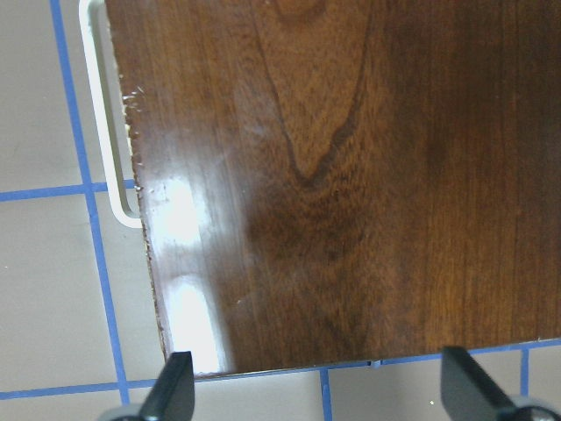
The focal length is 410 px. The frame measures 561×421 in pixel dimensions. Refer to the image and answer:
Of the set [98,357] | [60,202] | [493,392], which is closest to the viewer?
[493,392]

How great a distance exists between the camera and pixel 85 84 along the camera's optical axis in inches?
16.91

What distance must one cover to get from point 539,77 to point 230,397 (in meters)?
0.453

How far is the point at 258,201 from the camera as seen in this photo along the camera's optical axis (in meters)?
0.239

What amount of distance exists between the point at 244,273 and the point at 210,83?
11.2cm

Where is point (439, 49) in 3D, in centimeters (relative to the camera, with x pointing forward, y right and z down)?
(22.6, 8.7, -9.0)

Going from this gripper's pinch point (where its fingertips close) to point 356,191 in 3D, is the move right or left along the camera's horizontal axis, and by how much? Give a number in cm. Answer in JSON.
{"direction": "right", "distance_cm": 3.1}

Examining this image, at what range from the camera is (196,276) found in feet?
0.810

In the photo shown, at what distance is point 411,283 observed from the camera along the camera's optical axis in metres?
0.250

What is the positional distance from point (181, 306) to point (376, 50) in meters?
0.188

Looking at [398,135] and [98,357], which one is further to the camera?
[98,357]

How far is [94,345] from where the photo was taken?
48.2 centimetres

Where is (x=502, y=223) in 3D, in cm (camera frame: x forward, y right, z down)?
(24.4, 13.2, 0.7)

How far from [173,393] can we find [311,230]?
13.9 cm

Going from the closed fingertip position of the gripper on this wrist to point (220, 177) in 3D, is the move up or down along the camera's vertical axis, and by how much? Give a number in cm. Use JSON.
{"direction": "up", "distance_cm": 7.8}

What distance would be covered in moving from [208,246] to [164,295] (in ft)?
0.136

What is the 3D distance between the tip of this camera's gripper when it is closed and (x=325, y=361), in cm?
10.5

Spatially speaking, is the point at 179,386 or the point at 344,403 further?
the point at 344,403

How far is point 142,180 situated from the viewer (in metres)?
0.236

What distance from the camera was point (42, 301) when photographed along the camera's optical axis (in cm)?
47.2

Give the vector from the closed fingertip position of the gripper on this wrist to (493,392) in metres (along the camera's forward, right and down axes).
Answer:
(-0.047, 0.046, -0.007)

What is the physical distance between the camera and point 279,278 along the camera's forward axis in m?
0.248

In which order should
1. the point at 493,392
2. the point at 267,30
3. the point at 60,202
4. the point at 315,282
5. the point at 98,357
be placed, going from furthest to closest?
the point at 98,357, the point at 60,202, the point at 315,282, the point at 267,30, the point at 493,392

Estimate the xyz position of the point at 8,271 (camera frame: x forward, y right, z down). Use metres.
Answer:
(0.465, -0.315, 0.068)

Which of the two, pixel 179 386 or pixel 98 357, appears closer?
pixel 179 386

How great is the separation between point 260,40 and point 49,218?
0.355 meters

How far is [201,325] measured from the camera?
25.3 cm
